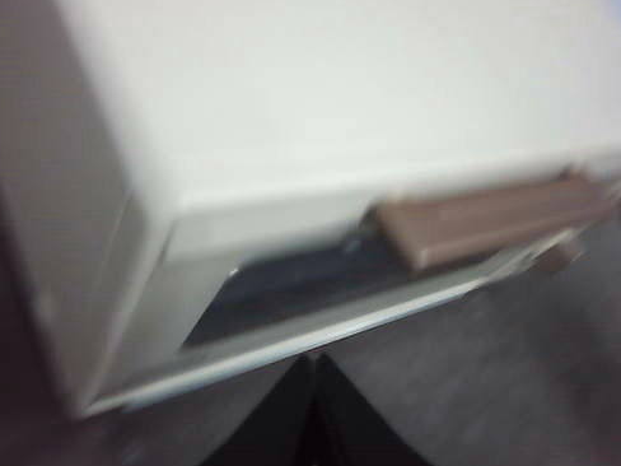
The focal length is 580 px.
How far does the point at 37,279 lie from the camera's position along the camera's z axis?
0.868 feet

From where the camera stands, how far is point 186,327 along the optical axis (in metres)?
0.23

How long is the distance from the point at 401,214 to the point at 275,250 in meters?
0.04

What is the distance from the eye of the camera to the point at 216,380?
0.34 m

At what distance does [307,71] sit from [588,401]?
40.2 cm

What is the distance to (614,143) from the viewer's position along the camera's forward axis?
0.26 meters

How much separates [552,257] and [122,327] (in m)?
0.32

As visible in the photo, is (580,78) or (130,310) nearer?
(130,310)

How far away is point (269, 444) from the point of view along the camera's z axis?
8.5cm

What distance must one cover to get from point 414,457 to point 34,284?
0.24m

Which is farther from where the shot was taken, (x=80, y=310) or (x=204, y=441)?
(x=204, y=441)

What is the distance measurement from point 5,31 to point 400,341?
310 millimetres

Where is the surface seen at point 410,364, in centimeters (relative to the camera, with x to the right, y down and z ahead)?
(7.1, 9.4, 41.0)

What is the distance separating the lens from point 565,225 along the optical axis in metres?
0.24

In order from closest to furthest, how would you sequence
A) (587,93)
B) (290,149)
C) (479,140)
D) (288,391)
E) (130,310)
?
(288,391), (290,149), (130,310), (479,140), (587,93)

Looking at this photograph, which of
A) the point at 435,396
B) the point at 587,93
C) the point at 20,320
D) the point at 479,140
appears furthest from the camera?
the point at 435,396

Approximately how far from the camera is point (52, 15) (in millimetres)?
171

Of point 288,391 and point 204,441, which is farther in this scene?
point 204,441

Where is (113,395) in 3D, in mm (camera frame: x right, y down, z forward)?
(-92, 76, 274)

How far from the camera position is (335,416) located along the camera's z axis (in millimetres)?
91

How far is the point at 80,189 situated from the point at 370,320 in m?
0.25

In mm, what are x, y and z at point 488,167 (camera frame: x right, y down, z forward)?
(65, -24, 211)

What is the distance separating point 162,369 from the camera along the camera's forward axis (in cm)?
27.4
